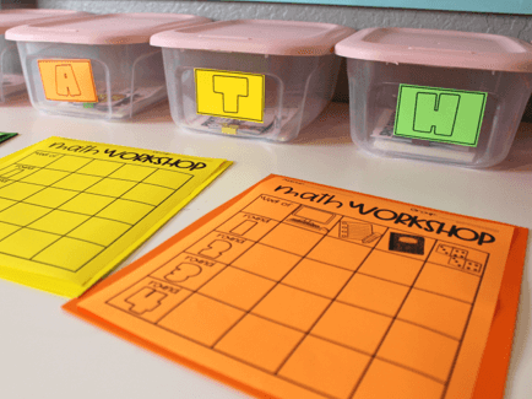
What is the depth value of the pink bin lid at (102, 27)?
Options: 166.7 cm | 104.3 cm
104.3 cm
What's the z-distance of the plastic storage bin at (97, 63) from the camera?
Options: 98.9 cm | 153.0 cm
98.9 cm
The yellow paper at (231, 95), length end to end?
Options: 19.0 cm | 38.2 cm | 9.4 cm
9.4 cm
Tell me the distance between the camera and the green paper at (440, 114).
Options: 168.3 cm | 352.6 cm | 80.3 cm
80.3 cm
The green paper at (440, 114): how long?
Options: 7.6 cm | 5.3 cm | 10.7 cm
10.7 cm
